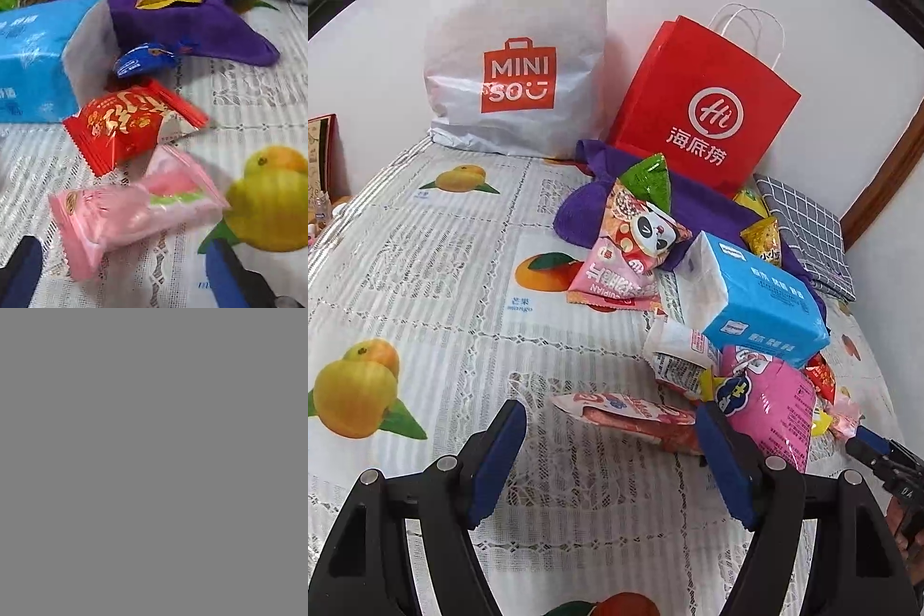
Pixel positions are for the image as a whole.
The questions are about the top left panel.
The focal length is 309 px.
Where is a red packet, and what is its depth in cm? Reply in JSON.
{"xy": [134, 123], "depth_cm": 15.9}
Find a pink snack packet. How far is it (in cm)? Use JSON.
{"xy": [134, 212], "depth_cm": 12.7}
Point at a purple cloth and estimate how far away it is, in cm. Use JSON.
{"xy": [168, 13], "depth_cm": 21.3}
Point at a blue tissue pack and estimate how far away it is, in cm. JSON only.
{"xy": [13, 68], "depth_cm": 17.8}
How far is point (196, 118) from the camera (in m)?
0.170
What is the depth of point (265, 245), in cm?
12.4
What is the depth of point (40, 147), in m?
0.195
